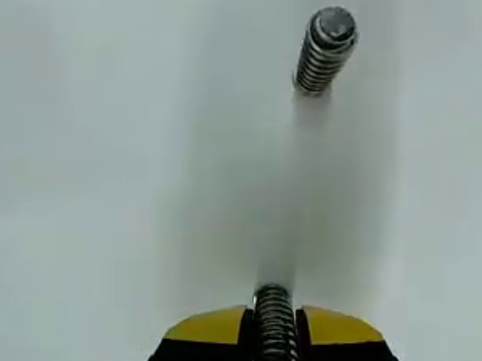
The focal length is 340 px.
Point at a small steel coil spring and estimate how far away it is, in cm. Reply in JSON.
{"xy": [330, 39], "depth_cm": 8.9}
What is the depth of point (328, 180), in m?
0.145
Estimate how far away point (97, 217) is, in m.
0.144
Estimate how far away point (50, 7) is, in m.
0.149
